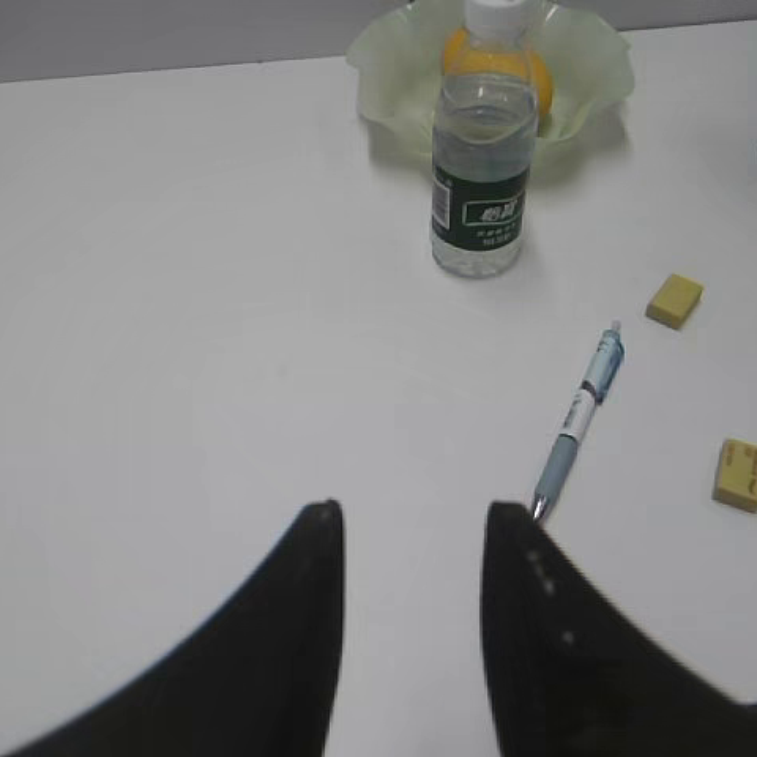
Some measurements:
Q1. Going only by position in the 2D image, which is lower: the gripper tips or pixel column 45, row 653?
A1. Pixel column 45, row 653

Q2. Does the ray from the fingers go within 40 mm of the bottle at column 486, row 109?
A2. No

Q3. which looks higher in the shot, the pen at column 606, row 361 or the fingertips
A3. The pen at column 606, row 361

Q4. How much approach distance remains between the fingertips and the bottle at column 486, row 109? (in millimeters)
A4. Around 338 mm

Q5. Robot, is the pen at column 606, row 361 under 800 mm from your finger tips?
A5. Yes

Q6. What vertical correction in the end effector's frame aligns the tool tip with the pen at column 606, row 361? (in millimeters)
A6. Down by 93 mm

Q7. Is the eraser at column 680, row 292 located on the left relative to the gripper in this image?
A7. No

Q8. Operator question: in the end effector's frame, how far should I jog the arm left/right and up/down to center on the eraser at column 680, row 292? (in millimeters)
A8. Right by 169 mm, down by 64 mm

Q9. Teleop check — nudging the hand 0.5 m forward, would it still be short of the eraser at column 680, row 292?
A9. No

